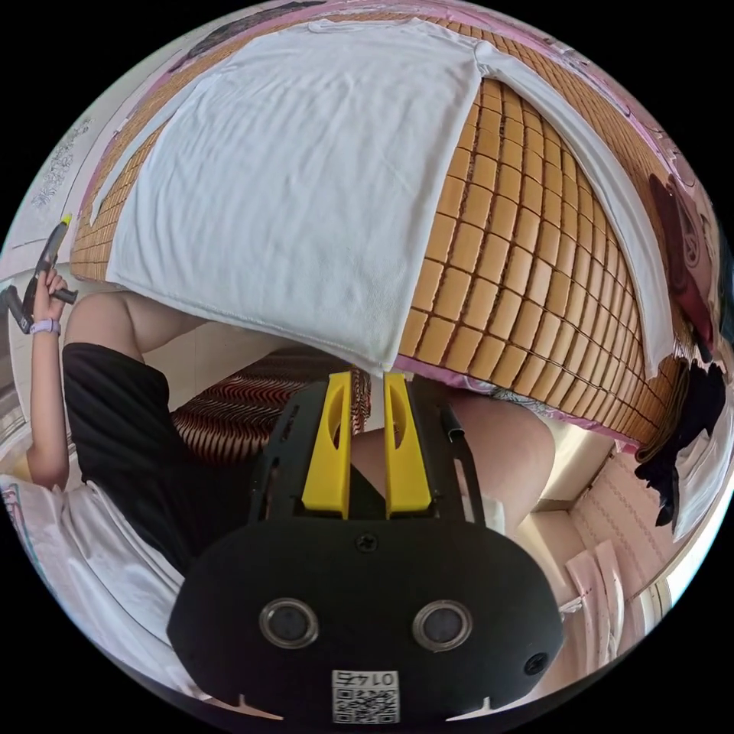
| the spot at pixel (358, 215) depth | 15 cm |
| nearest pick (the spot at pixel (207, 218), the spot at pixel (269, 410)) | the spot at pixel (207, 218) |
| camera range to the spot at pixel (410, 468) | 7 cm |
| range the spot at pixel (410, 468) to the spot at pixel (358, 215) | 18 cm |
